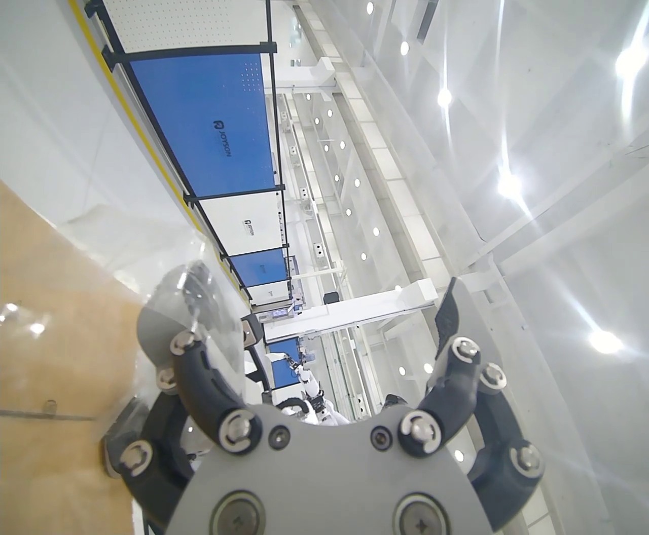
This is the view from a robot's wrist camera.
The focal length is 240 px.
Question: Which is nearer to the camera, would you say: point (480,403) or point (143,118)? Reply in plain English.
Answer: Point (480,403) is closer to the camera.

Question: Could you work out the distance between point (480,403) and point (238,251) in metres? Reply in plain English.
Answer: I'd say 4.05 metres.

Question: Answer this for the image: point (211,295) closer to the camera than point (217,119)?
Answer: yes

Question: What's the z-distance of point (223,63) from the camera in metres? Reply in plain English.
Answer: Approximately 1.73 metres.

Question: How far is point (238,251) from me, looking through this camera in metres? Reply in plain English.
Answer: About 3.82 metres from the camera.

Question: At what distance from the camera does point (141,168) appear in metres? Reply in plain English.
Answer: About 1.85 metres.

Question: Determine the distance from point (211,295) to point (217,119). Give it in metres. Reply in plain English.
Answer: Straight line: 2.56 metres.

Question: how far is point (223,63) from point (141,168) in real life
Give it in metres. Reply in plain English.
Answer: Straight line: 1.03 metres.

